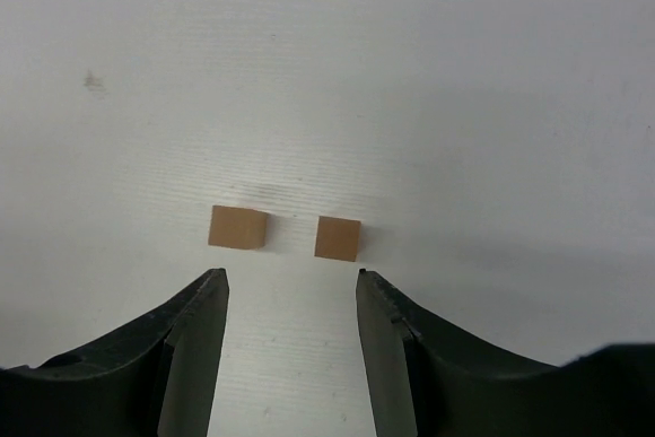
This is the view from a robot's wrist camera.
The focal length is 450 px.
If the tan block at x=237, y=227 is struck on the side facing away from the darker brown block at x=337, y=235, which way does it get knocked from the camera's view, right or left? Right.
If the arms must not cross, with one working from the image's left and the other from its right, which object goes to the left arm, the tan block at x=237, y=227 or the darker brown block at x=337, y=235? The tan block.
